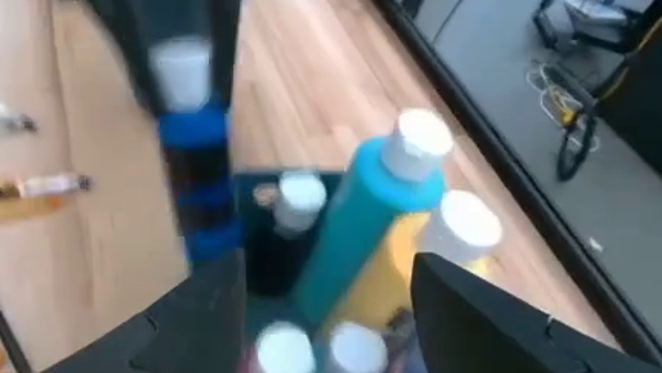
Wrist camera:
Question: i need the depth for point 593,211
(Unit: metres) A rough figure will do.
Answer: 1.99m

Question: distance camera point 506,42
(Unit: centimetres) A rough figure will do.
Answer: 272cm

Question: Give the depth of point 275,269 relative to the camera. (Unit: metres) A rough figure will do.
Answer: 0.32m

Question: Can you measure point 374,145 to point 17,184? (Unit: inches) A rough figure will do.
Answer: 10in

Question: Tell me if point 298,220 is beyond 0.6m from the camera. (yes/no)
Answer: No

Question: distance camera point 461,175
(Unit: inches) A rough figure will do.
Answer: 20in

